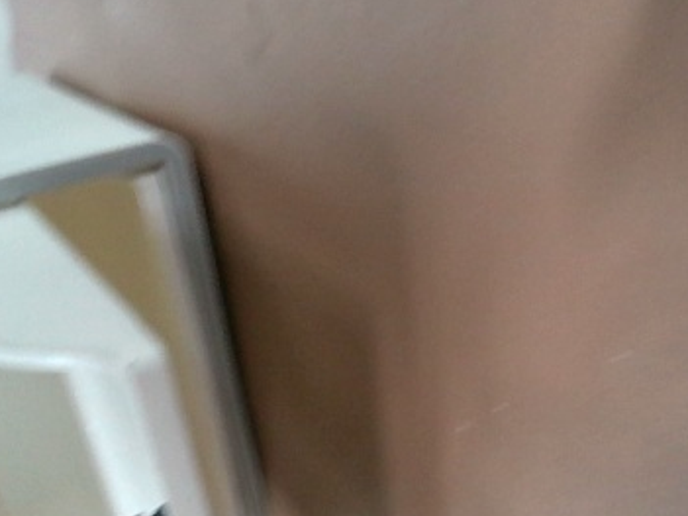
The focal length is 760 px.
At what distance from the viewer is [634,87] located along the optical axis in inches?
6.23

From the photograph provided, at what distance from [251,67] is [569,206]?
7.07 inches

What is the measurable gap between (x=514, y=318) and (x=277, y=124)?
0.15 meters

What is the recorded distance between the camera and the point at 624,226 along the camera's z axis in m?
0.17

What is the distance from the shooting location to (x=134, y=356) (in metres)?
0.27

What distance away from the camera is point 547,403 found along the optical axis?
0.21 meters

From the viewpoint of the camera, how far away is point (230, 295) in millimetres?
433

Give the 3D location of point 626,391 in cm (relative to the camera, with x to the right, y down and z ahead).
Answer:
(7.1, 3.4, 18.5)

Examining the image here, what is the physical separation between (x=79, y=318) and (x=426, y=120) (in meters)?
0.15

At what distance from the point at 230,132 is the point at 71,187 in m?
0.08

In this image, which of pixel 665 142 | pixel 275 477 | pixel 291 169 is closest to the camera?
pixel 665 142

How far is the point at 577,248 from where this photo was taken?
18.6 centimetres

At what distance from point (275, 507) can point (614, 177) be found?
373 millimetres

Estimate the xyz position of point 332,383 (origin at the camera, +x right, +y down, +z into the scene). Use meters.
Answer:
(-0.005, 0.057, 0.346)

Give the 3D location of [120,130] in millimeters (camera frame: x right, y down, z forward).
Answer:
(-117, -67, 416)

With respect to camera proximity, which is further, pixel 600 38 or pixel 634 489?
pixel 634 489

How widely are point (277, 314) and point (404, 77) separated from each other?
0.584 ft

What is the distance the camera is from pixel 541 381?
0.700 feet

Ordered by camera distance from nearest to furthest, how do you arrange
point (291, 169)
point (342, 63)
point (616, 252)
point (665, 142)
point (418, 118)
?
point (665, 142)
point (616, 252)
point (418, 118)
point (342, 63)
point (291, 169)

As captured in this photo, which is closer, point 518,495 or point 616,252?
point 616,252

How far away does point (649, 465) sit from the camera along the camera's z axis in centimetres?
18.4

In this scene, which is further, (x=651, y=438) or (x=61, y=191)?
(x=61, y=191)

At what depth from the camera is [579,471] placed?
20.9 cm
